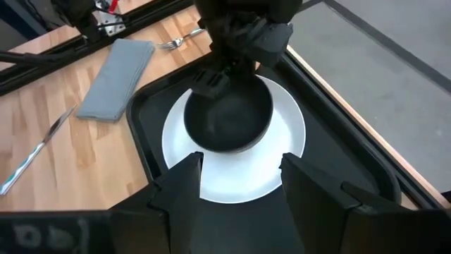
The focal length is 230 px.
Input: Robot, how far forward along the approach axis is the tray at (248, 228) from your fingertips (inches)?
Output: 7.3
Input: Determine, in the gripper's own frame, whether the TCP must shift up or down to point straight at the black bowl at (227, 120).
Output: down
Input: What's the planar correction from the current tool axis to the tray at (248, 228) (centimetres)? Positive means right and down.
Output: [+2.7, +22.3]
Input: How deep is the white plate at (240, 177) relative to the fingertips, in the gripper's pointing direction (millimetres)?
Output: 246
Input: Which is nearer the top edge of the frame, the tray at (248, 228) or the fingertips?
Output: The fingertips
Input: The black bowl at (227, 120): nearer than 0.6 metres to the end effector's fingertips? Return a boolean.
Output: True
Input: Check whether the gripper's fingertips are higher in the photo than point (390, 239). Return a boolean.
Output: True
